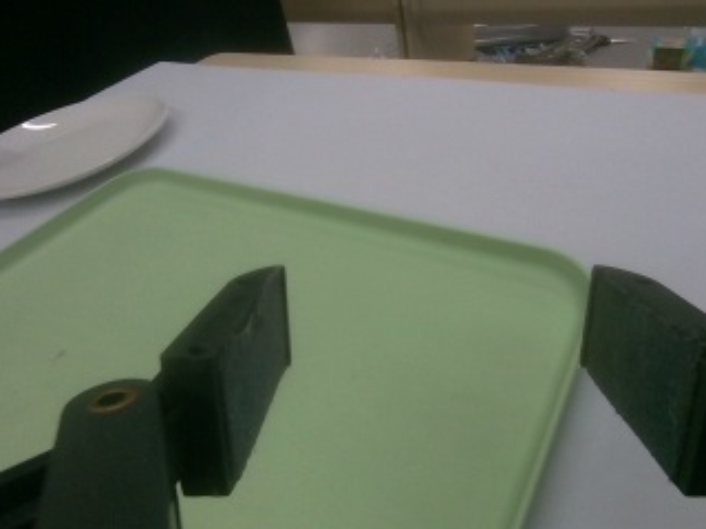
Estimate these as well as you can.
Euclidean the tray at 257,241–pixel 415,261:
110 mm
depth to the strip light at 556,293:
No strip light in view
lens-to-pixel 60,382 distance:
271 mm
